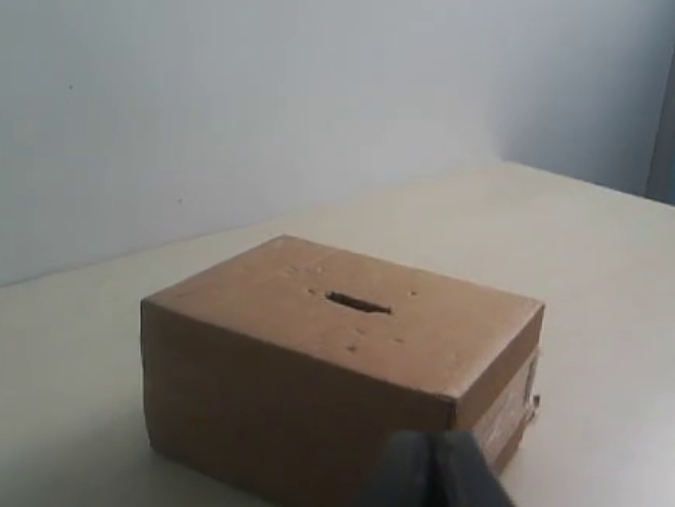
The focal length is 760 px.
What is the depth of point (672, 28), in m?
1.407
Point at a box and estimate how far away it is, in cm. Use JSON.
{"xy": [326, 365], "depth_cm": 37.2}
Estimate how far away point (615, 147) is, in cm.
140.5
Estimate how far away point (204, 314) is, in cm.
40.5
